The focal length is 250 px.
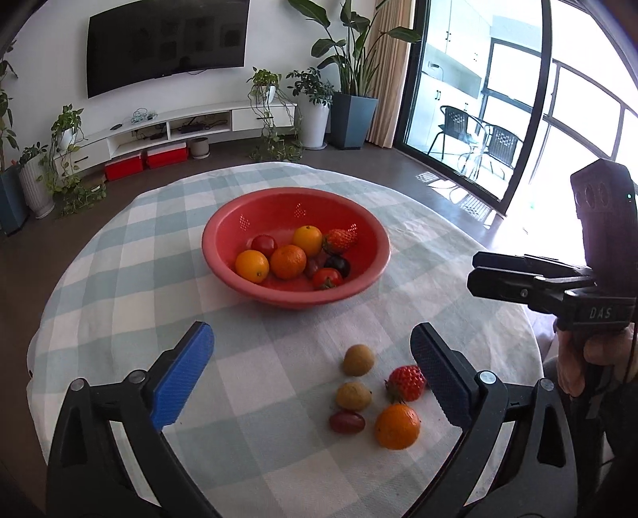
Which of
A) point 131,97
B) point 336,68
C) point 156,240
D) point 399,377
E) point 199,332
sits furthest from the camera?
point 336,68

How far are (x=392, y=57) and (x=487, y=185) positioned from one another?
5.175ft

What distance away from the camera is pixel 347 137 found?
6.900ft

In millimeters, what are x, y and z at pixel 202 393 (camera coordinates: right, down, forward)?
(-91, 116, 169)

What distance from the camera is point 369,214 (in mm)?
293

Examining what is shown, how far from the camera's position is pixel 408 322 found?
0.807ft

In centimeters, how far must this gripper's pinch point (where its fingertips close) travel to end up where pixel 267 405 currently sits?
10.2

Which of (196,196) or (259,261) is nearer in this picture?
(259,261)

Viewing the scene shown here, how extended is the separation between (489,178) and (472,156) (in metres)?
0.29

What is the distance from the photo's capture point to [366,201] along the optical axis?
1.443ft

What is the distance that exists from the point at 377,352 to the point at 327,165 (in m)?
1.80

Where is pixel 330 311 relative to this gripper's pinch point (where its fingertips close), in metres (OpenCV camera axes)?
(0.020, 0.023, 0.118)

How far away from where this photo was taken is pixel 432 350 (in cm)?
8.4

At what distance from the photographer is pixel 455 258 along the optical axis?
1.107ft

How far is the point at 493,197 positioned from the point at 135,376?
2.39 m

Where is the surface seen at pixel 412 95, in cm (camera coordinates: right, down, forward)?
(108.9, -172.8, 208.1)

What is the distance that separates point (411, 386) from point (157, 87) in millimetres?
2302

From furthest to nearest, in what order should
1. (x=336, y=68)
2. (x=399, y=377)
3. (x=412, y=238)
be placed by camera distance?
(x=336, y=68) > (x=412, y=238) > (x=399, y=377)

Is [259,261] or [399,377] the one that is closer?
[399,377]

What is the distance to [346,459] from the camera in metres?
0.14

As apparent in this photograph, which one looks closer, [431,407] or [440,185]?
[431,407]

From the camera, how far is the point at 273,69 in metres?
1.69

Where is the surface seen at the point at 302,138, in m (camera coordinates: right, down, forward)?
(-0.076, -1.035, 2.011)

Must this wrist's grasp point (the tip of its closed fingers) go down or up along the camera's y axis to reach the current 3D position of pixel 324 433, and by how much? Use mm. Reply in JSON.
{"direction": "down", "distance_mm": 105}

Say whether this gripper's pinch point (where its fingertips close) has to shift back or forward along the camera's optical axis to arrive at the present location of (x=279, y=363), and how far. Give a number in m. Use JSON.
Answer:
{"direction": "forward", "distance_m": 0.071}

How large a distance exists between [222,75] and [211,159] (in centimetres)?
76.5

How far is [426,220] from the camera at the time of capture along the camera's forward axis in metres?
0.42
